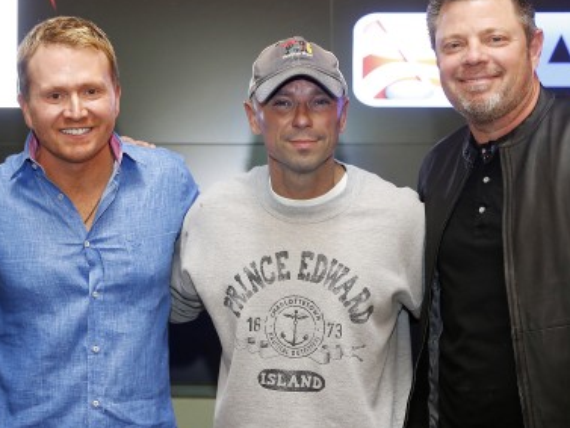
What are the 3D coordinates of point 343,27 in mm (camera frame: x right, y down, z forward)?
(236, -751, 4091)

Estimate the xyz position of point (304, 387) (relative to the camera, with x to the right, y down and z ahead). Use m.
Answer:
(0.05, 0.41, 2.37)

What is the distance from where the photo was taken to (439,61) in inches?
100

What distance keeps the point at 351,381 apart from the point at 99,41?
1021 mm

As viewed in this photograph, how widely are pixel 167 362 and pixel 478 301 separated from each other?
77cm

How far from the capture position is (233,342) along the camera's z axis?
2457 millimetres

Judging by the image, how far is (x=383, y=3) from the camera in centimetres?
410

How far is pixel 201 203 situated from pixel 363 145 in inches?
65.5

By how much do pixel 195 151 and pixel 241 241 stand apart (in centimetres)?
167

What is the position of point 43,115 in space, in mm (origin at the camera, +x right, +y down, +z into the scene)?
(-576, -235, 2360)

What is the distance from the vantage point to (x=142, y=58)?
4.08 meters

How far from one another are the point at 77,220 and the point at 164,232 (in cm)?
24

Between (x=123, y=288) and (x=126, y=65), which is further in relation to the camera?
(x=126, y=65)

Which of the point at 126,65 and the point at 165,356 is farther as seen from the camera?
the point at 126,65

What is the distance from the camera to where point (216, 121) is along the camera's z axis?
411 cm

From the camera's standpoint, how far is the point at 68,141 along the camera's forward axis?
92.4 inches

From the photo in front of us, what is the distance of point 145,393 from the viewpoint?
2.38 meters

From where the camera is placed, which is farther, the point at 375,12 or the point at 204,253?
the point at 375,12

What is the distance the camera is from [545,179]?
2.38 m

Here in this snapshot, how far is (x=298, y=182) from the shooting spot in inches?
96.8

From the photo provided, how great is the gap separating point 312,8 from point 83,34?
71.6 inches
